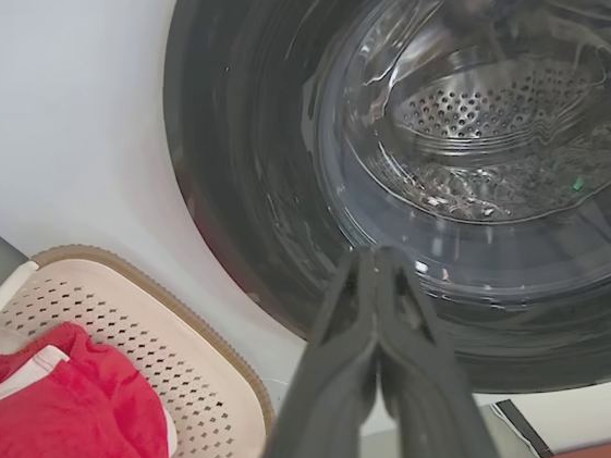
Query: Given 300 millimeters, is the basket near (167, 353) nearer the camera than that? Yes or no?
Result: no
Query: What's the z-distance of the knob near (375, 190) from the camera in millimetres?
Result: can't see any knob
